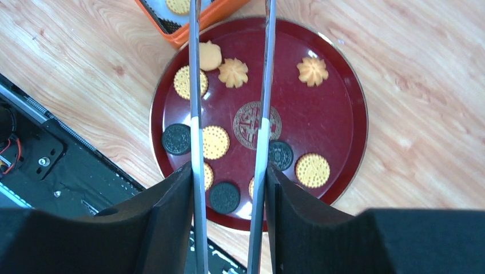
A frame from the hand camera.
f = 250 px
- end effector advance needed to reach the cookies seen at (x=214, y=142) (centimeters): 13.8
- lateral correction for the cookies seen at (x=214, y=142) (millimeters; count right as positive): -31
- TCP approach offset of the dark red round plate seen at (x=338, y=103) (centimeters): 18.7
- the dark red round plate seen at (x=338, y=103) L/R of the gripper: right
